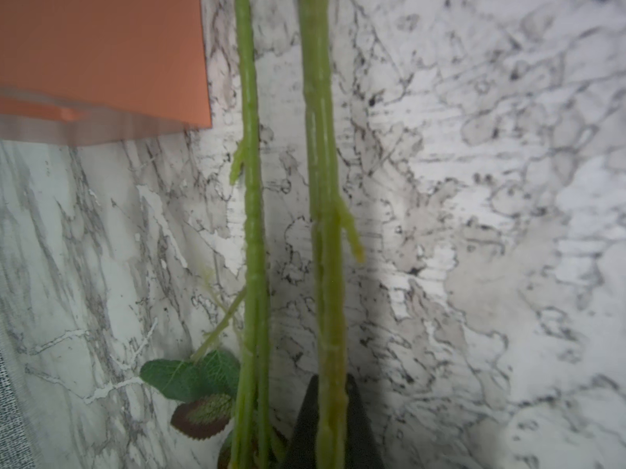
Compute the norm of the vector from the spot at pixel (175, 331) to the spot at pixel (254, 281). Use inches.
2.8 in

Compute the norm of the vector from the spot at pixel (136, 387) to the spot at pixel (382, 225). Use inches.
7.4 in

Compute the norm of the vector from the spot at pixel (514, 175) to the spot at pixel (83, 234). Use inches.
8.7 in

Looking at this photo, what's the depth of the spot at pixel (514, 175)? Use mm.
59 mm

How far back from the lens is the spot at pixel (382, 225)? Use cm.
7.6 cm

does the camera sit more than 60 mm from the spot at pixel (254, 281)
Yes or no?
Yes

